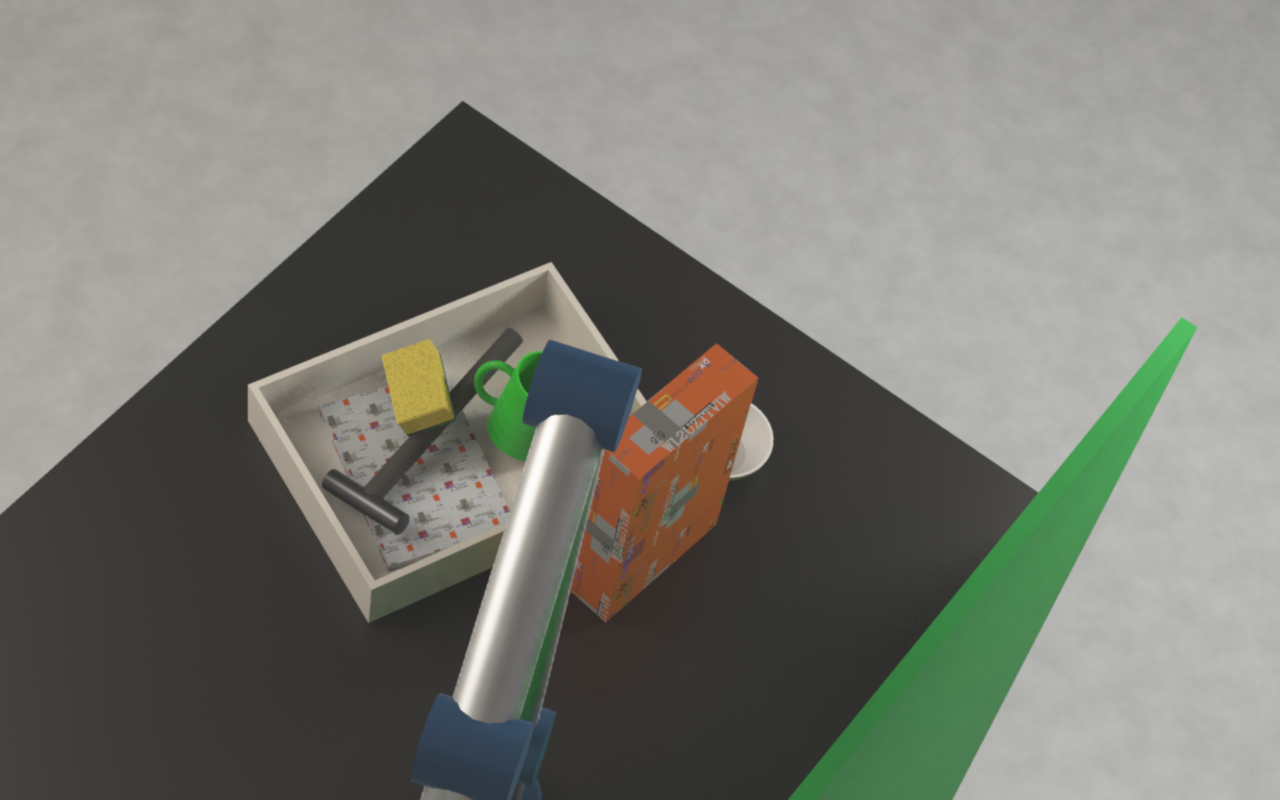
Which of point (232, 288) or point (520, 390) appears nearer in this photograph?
point (520, 390)

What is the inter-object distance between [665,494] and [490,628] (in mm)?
603

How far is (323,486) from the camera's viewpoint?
3028 mm

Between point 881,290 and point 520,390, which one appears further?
point 881,290

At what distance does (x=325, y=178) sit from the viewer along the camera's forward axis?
14.190 feet

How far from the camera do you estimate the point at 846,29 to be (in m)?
4.648

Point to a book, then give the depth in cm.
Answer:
[429, 490], 304.7 cm

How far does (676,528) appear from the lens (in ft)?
9.747

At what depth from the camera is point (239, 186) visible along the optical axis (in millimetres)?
4294

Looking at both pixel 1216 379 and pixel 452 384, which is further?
pixel 1216 379

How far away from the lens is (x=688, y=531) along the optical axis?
9.898 feet

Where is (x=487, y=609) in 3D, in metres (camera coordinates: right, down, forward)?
(-0.131, 0.180, 2.287)

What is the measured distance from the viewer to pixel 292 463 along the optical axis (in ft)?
9.802

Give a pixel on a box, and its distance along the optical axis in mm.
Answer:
[663,481], 2815 mm

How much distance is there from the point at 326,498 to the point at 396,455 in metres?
0.096

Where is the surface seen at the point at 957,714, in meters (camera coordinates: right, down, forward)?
(0.373, 0.369, 3.115)

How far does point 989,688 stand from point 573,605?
57.8 centimetres

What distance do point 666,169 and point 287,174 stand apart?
0.627 meters

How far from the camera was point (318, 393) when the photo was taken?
3.108 metres
